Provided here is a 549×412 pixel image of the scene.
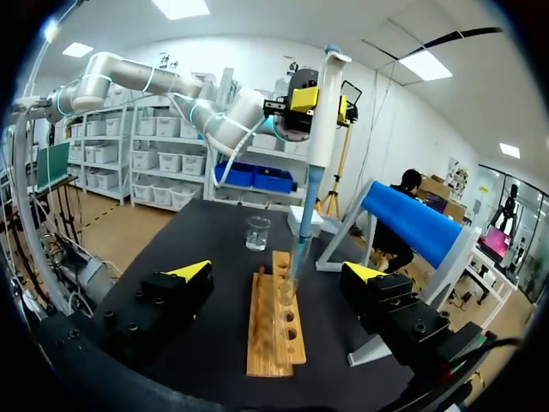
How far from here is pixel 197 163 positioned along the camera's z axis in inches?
73.65

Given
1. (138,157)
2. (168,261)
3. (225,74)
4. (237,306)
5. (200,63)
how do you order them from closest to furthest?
(237,306)
(168,261)
(225,74)
(138,157)
(200,63)

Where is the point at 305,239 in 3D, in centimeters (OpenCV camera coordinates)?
(3.2, 4.5, 20.8)

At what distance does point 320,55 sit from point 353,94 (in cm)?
107.5

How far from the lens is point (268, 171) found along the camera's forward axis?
217.1cm

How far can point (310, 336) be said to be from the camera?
258mm

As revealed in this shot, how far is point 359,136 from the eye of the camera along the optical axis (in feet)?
7.650

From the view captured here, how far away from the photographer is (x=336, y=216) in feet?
7.774

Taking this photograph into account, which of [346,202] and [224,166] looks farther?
[346,202]

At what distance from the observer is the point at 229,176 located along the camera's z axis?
6.021ft

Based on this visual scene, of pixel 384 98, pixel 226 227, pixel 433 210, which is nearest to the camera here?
pixel 433 210

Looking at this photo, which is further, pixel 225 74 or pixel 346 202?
pixel 346 202

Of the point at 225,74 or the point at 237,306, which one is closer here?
the point at 237,306

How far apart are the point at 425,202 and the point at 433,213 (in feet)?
6.897

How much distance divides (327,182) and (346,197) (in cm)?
42.4

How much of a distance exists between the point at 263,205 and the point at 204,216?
1521 millimetres

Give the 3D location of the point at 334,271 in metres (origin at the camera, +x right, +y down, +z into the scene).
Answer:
(0.159, 0.197, 0.465)

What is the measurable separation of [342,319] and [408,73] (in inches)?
120.86

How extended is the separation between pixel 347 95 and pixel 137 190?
2.687 meters

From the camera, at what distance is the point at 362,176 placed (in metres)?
2.538

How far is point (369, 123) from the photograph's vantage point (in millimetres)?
2273

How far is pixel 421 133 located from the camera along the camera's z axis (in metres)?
2.359

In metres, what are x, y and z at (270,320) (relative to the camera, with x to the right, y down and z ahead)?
(-0.014, 0.210, 0.270)
